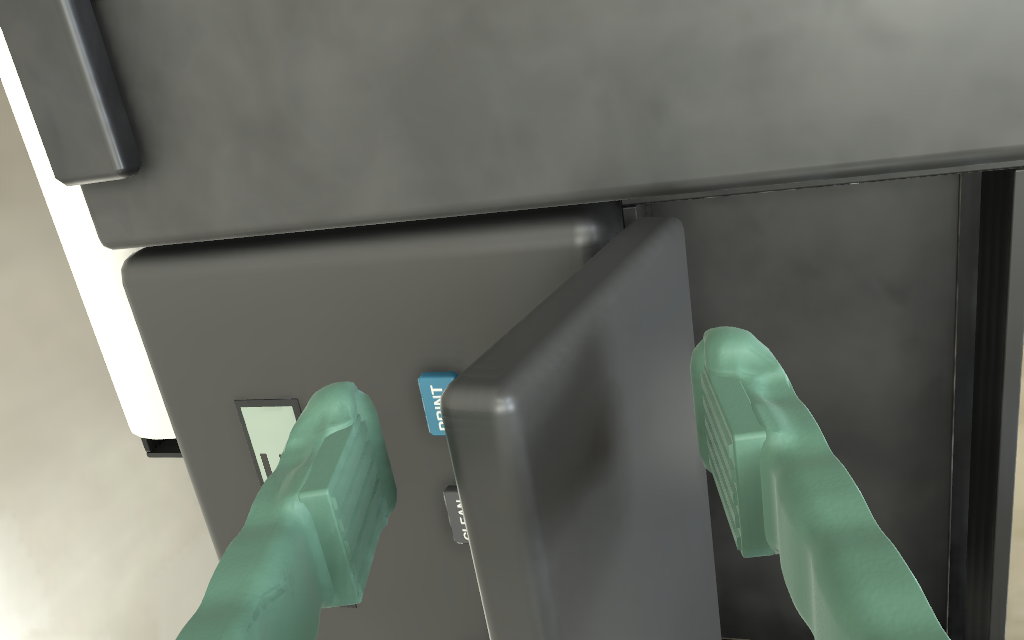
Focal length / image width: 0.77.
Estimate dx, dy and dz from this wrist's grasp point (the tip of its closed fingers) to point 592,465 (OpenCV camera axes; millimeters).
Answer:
(13, 10, 7)

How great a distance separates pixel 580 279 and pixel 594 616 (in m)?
0.081

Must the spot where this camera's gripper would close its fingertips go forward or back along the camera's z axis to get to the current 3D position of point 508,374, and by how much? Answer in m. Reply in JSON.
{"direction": "back", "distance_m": 0.021}

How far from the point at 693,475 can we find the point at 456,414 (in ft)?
0.442

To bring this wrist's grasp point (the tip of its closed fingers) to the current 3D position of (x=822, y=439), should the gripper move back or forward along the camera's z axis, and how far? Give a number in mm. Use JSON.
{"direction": "back", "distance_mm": 44}

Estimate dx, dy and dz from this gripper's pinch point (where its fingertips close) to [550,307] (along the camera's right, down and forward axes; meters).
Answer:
(0.003, -0.026, 0.011)

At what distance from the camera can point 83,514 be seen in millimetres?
884

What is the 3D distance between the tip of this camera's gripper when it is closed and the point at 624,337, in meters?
0.039

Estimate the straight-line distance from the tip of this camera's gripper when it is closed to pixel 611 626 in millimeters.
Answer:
59

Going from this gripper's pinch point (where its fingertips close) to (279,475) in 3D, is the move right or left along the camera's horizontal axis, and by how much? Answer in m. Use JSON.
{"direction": "left", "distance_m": 0.050}

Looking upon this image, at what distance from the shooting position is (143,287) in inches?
12.75

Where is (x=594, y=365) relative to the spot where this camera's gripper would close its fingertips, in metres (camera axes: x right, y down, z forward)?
(0.013, -0.013, 0.007)

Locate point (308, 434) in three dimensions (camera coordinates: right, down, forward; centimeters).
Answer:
(-4.2, 2.3, 16.2)

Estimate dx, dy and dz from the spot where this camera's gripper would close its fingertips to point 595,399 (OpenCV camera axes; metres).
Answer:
(0.014, -0.005, 0.008)

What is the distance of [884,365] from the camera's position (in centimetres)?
32.1

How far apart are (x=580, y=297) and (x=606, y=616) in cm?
7.7

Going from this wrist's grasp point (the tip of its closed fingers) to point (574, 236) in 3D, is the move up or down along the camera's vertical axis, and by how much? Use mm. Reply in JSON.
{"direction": "up", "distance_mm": 52}

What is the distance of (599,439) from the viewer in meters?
0.186

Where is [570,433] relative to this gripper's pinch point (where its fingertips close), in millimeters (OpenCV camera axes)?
(7, 1, -4)

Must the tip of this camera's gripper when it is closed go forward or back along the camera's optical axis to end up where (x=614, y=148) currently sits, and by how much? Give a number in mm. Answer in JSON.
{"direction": "forward", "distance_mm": 75}
